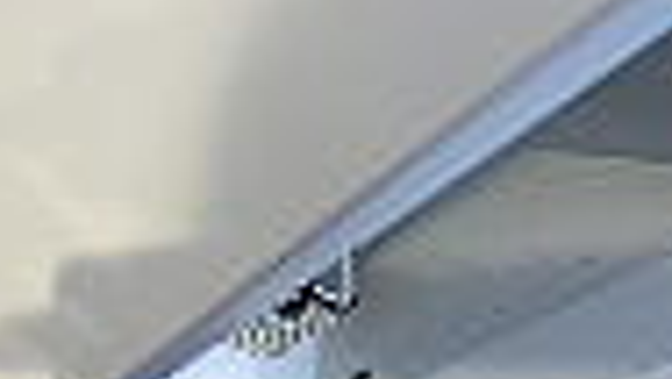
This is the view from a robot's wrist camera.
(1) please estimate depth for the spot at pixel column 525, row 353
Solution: 76.4 centimetres.
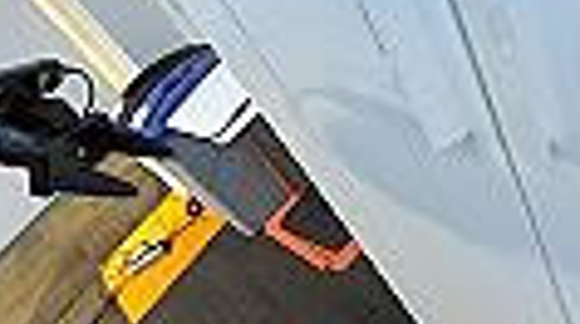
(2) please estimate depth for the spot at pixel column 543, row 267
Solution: 45.3 centimetres.
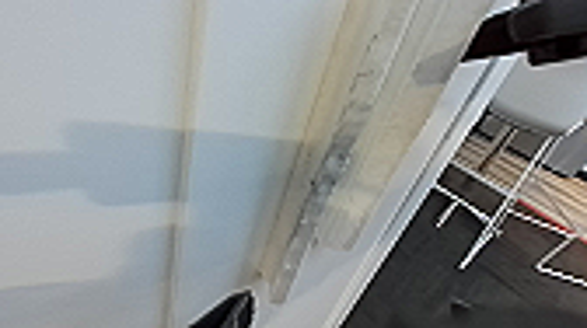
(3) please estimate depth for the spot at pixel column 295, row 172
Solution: 18.0 centimetres.
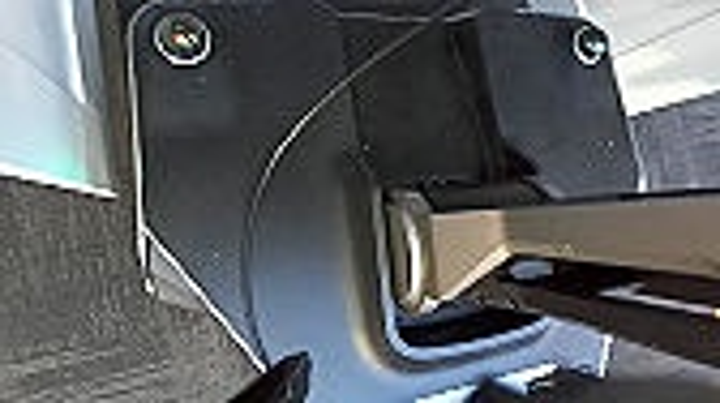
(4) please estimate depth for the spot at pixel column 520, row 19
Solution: 54.7 centimetres.
